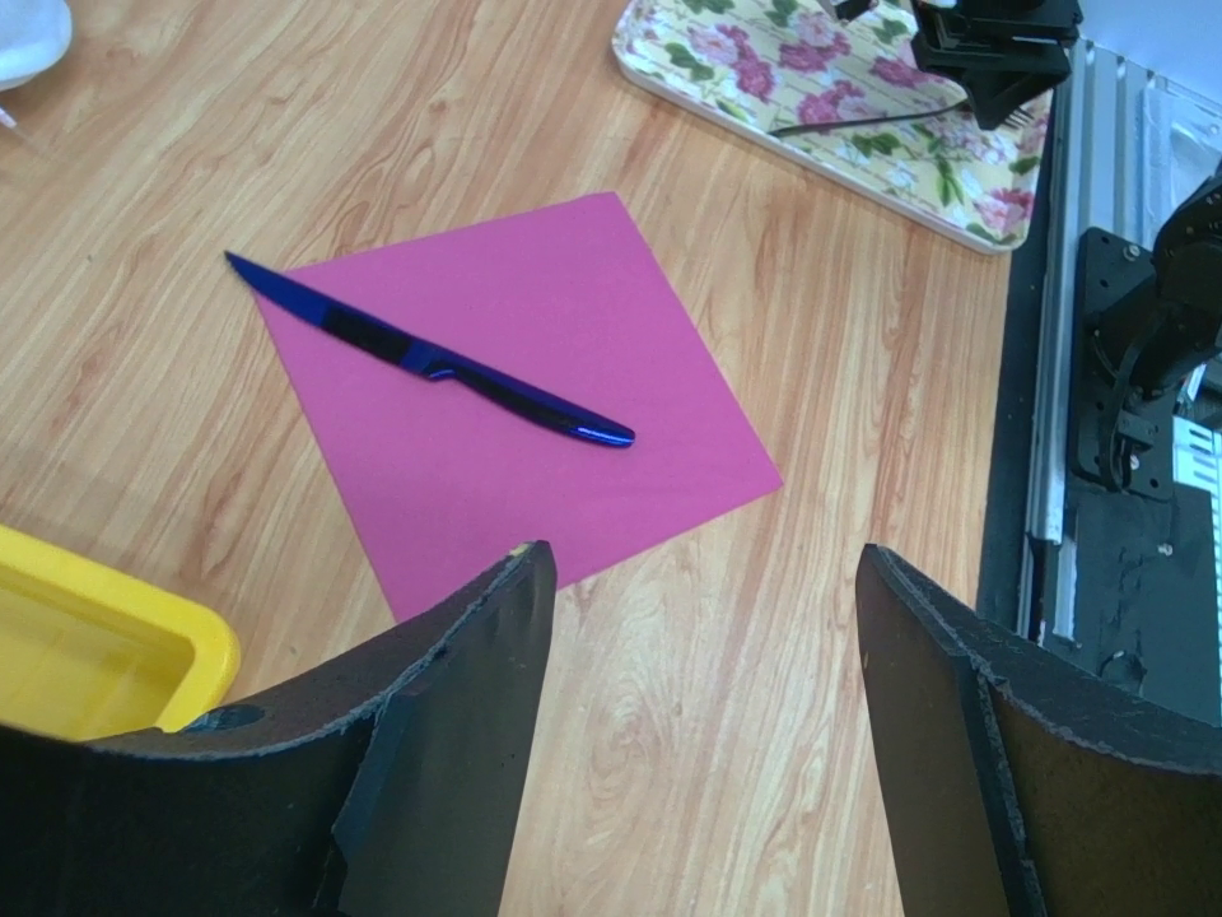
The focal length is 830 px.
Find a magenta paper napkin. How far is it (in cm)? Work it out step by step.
Position in the image: (596, 324)
Edge pixels: (331, 470), (687, 316)
Span in the image = √((687 − 331)² + (470 − 316)²) = 388 px
Physical span ≈ 20.0 cm
Distance from the camera = focal length × physical span / span in the image = 830 × 20.0 / 388 = 42.8 cm
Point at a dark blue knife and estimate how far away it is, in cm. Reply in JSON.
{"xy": [429, 357], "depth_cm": 40.5}
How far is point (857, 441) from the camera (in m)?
0.464
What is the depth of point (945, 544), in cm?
45.5
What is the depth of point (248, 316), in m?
0.391
